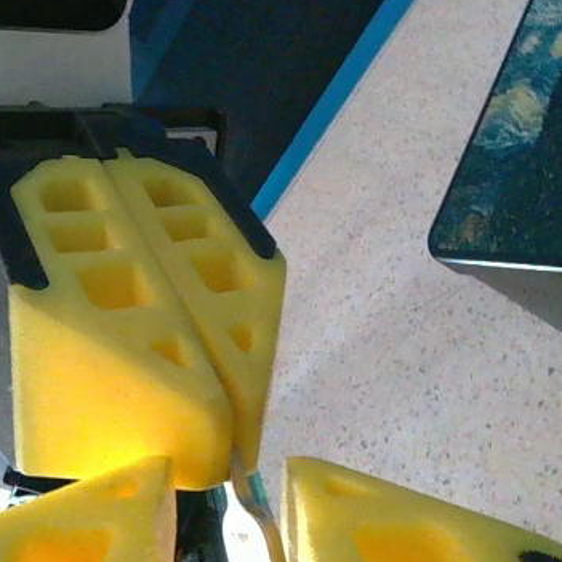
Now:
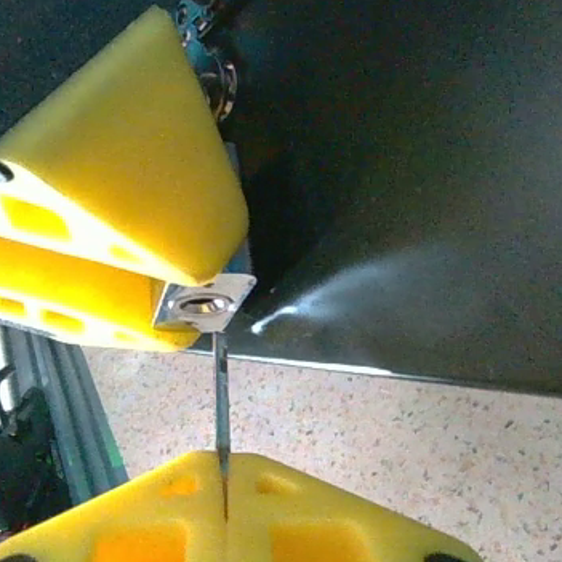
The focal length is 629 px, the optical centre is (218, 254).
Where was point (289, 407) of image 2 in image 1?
[425, 452]
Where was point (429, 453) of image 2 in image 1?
out of view
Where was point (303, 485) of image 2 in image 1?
on the gripper
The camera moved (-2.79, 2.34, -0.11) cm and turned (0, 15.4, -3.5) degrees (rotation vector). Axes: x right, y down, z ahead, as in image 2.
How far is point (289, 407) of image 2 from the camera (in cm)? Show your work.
In image 1: (425, 452)
Lens distortion: small
Without the rotation = (425, 452) rotated by (0, -15.4, 3.5) degrees = (237, 449)
Shift in x = 237 - 289 = -52 px
Pixels from centre = 237 - 218 = 19 px
Depth = (focal length × move right - pixels from centre × move ahead) / shift = (629 × (-2.79) - 19 × (-0.11)) / (-52) = (-1754.91 - (-2.09)) / (-52) = -1752.82 / (-52) = 33.7 cm
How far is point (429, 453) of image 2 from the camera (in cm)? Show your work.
In image 1: out of view, so can't triangulate
Depth by eye ≈ 27.5 cm
